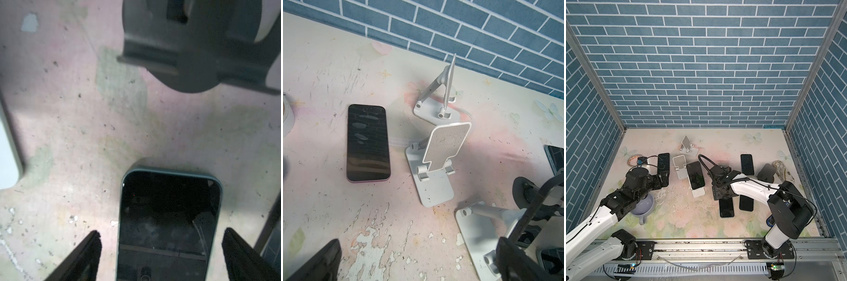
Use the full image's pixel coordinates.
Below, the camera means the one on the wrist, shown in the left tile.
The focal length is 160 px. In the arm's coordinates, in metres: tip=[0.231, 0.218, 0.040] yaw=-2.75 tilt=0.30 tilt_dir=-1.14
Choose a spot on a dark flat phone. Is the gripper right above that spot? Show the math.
Dark flat phone: pixel (169, 219)
Spot straight below the gripper: (158, 214)
Error right in the image: about 0.008 m
Error up in the image: about -0.003 m
Image right, in the arm's axes = (cos(yaw), sin(yaw)) = (cos(-2.75), sin(-2.75)) = (-0.924, -0.382)
Image up, in the arm's axes = (-sin(yaw), cos(yaw)) = (0.382, -0.924)
Move = error right * image right + error up * image up = 0.008 * (-0.924, -0.382) + (-0.003) * (0.382, -0.924) = (-0.009, 0.000) m
Goal = tip + move = (0.231, 0.218) + (-0.009, 0.000) = (0.222, 0.218) m
Length of the move = sqrt((-0.009)^2 + 0.000^2) = 0.009 m
Lined up (within 0.02 m)? 0.009 < 0.02, so yes
